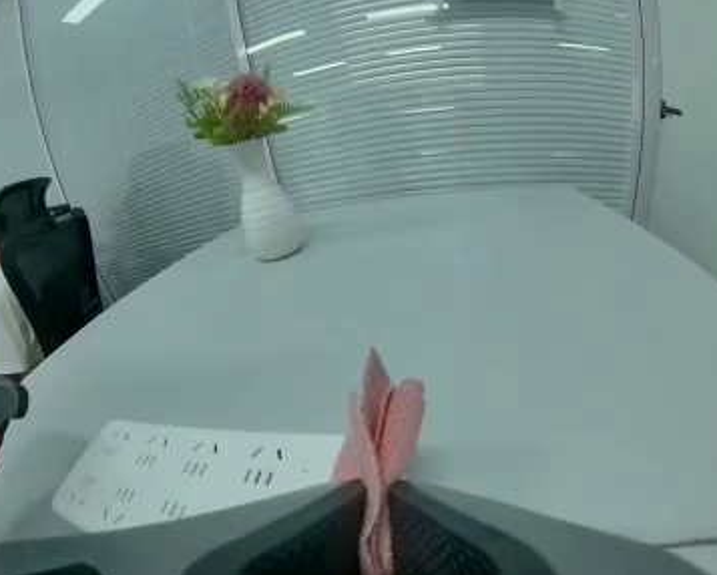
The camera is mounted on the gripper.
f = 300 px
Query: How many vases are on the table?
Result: One vase
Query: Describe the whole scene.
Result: A gripper holds a piece of pink fabric over a pale table, with a white panel of slots lying nearby. A white vase of flowers stands further back, and a black chair is off to the left. Behind the table are glass walls with blinds.
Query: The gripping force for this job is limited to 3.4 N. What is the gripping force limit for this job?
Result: 3.4 N
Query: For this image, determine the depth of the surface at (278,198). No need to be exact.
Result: around 51 cm
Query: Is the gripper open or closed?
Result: Closed on the pink fabric
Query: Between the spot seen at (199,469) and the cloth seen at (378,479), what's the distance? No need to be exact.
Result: around 12 cm
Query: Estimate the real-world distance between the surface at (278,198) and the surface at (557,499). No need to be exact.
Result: around 53 cm
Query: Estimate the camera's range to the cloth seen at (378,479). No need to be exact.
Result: around 9 cm
